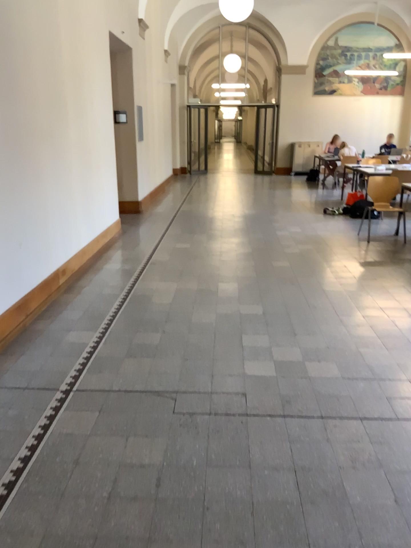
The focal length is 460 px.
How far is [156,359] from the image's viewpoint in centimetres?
308

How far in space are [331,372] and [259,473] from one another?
3.43ft

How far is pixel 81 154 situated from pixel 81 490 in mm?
3807

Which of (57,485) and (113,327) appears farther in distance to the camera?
(113,327)

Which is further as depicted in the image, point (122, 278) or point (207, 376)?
point (122, 278)

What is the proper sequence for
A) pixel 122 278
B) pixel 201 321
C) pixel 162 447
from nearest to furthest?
1. pixel 162 447
2. pixel 201 321
3. pixel 122 278

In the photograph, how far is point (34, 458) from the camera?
2.15 meters

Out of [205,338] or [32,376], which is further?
[205,338]

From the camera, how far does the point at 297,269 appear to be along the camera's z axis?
16.2ft

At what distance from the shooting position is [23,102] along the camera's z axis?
11.4 ft

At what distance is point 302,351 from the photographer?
319 centimetres

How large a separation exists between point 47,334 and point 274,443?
196 cm

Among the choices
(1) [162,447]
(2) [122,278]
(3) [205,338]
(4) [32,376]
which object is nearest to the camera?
(1) [162,447]

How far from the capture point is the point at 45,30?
12.8ft

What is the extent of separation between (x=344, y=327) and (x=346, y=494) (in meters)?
1.77

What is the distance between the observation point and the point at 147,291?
14.2 feet

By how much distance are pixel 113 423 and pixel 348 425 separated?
1225mm

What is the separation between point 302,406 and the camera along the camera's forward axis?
2.55 metres

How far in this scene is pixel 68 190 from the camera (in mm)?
4516

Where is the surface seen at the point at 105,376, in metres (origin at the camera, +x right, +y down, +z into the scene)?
(-0.62, 0.68, 2.86)

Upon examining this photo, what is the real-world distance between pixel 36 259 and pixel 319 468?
2.71 metres

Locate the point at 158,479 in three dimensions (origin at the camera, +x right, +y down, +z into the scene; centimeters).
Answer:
(-20, 93, 202)

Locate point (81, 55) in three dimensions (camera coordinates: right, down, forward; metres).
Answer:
(-1.34, -2.31, 5.00)
